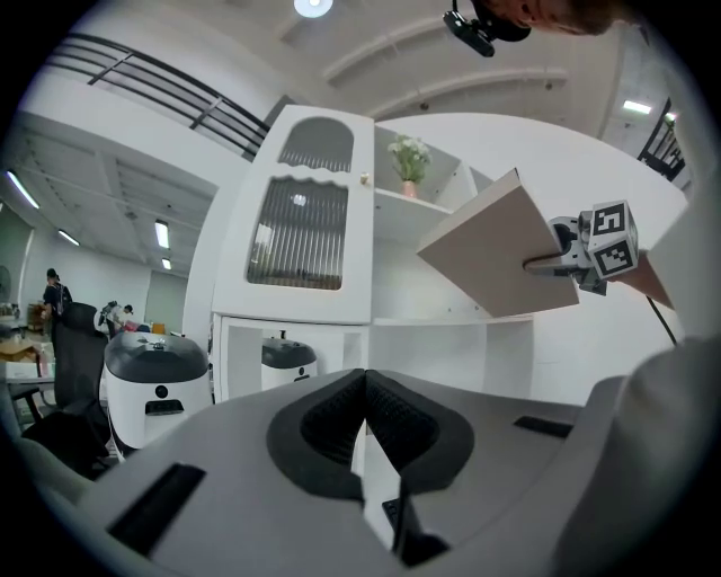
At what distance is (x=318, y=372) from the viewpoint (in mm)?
1244

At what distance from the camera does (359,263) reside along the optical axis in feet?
1.081

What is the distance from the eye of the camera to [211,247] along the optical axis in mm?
1189

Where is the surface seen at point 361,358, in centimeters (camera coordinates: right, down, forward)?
(-0.2, 14.2, 31.5)

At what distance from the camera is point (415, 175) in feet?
1.637

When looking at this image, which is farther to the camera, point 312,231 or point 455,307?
point 455,307

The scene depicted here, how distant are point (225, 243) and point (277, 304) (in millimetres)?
158

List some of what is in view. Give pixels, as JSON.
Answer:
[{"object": "box", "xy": [496, 254]}, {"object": "shelf", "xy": [439, 204]}]

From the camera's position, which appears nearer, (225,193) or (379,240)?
(379,240)

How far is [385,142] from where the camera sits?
0.495 metres

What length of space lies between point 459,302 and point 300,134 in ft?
2.418

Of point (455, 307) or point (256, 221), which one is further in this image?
point (455, 307)

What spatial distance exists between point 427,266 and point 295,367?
0.955 metres

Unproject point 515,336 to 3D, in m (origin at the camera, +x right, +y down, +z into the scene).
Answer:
(0.653, 0.215, 0.565)

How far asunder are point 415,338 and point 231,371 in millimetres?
765

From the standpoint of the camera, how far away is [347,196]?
1.152 feet

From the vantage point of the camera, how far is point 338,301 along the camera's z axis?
0.307 m

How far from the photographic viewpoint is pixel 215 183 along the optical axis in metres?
1.129
